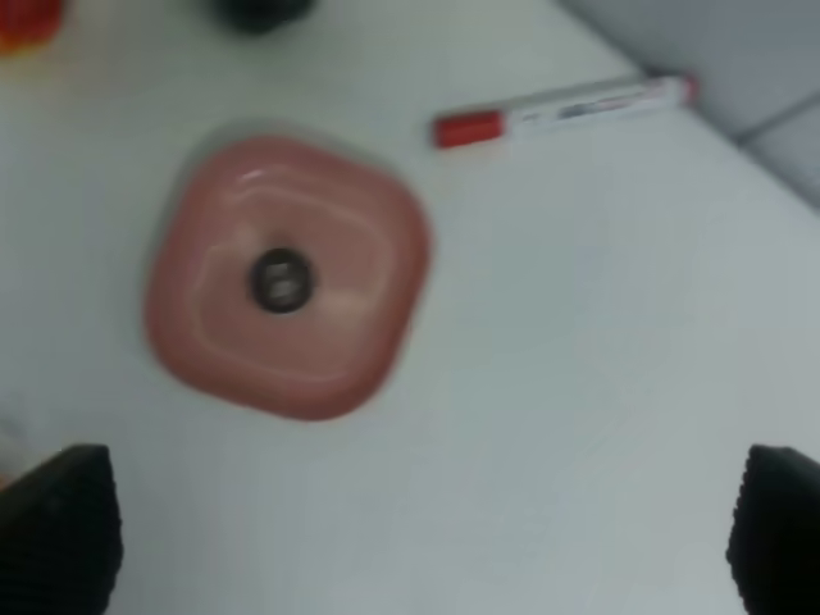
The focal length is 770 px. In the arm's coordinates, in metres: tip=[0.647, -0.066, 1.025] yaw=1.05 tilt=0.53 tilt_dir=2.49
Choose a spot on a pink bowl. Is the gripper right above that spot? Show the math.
Pink bowl: at (295, 256)
Where the gripper would land: (374, 446)
Gap right in the picture ≈ -0.040 m
Gap up in the picture ≈ 0.097 m
Picture right, in the arm's axes = (cos(yaw), sin(yaw)) = (cos(1.05), sin(1.05)) = (0.498, 0.867)
Picture up, in the arm's axes = (-sin(yaw), cos(yaw)) = (-0.867, 0.498)
Move = gap right × picture right + gap up × picture up = -0.040 × (0.498, 0.867) + 0.097 × (-0.867, 0.498) = (-0.104, 0.014) m
Target = tip + move = (0.647, -0.066) + (-0.104, 0.014) = (0.543, -0.052) m
Distance to move = √((-0.104)² + 0.014²) = 0.105 m
Lined up (within 0.02 m)? 0.105 ≥ 0.02, so no
